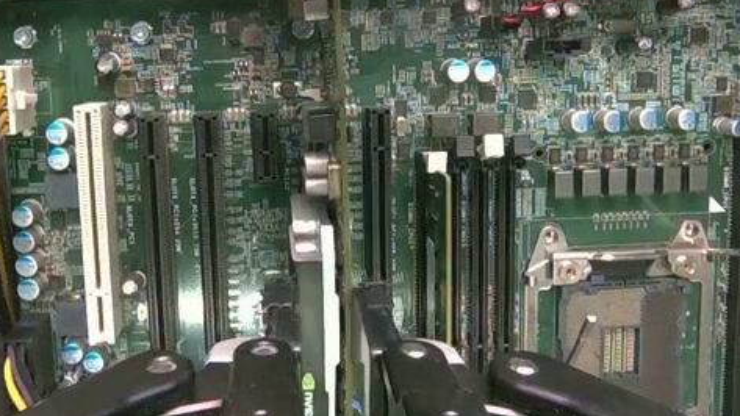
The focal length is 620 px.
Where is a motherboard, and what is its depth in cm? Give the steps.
Pixel: (513, 136)
Edges: (8, 175), (734, 183)
Apparent span = sqrt((734 - 8)^2 + (183 - 175)^2) = 726 px
Physical span ≈ 27.7 cm
Depth = focal length * physical span / apparent span = 620 * 27.7 / 726 = 23.7 cm
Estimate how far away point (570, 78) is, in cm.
23.1
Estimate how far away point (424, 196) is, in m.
0.223
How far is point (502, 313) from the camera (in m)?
0.236
